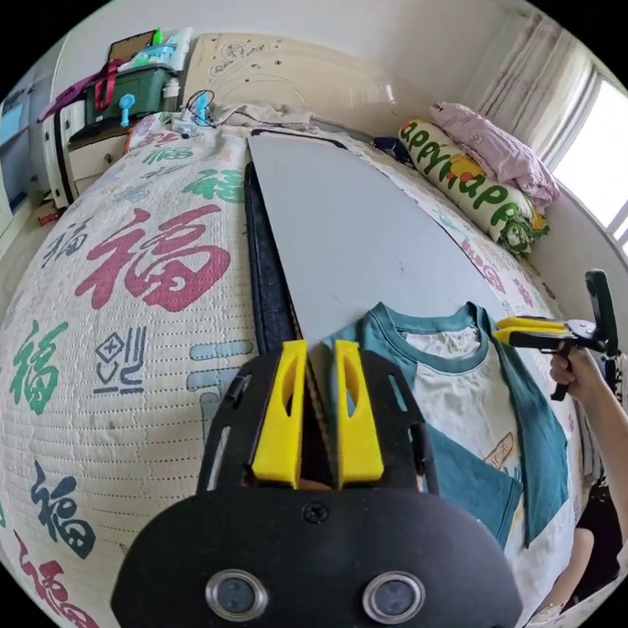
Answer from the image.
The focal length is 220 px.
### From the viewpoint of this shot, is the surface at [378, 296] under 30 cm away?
No

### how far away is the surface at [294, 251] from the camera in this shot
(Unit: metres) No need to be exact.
Roughly 0.43 m

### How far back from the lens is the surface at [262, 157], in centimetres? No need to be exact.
Roughly 78 cm

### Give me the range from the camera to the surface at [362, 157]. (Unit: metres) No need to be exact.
Roughly 1.28 m

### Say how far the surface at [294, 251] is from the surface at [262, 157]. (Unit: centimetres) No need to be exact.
Roughly 65 cm

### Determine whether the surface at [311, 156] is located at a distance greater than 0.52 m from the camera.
Yes

